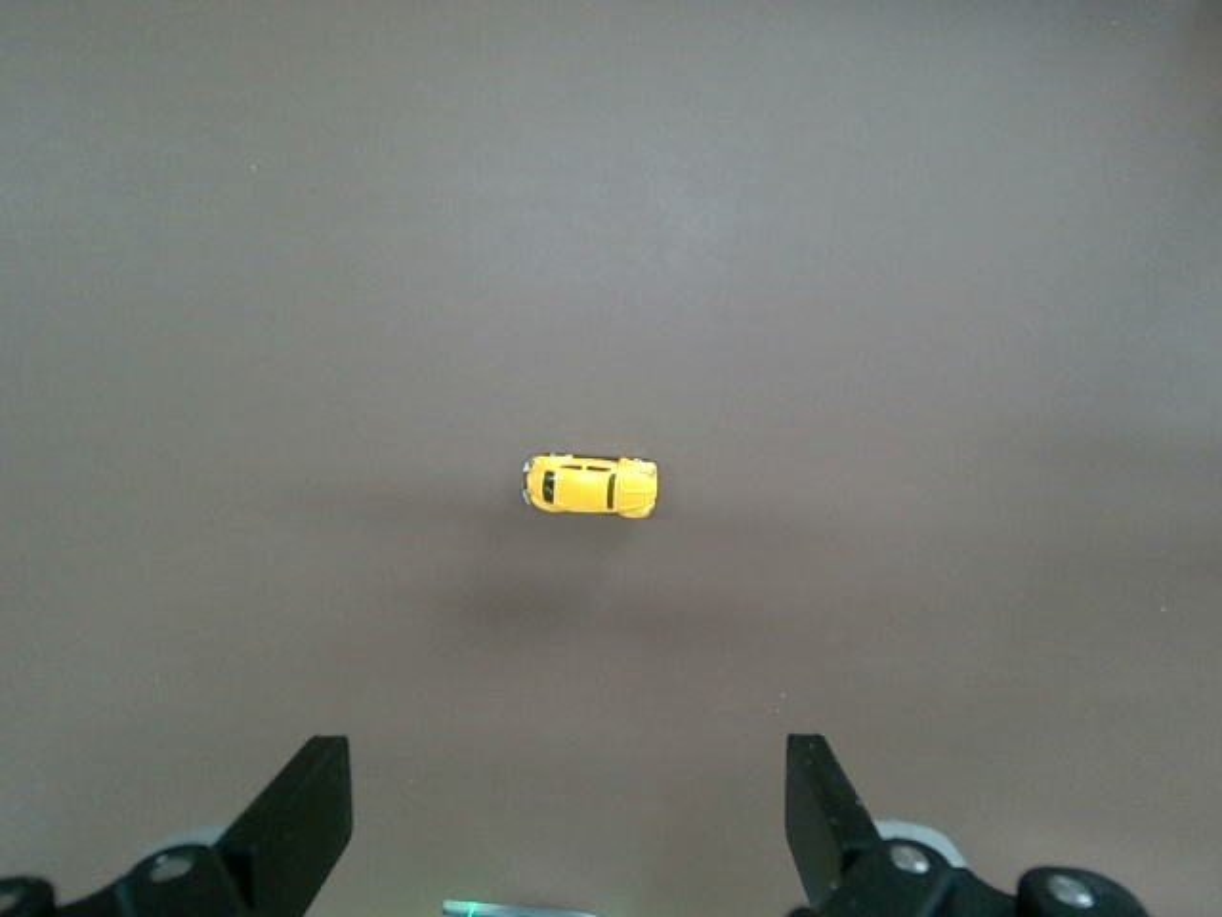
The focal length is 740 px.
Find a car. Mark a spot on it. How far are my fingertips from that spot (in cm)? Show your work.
Where the fingertips would meet: at (570, 746), depth ≈ 16.4 cm
Car: at (589, 486), depth ≈ 58.6 cm
Forward = object depth − fingertip depth = 58.6 − 16.4 = 42.2 cm
Right of the fingertips ≈ -1.2 cm
Down from the fingertips ≈ -4.7 cm
Distance = √(forward² + right² + down²) = √(42.2² + (-1.2)² + (-4.7)²) = 42.5 cm
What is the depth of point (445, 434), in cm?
61.4
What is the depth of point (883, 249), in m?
0.588
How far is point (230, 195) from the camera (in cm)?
57.9
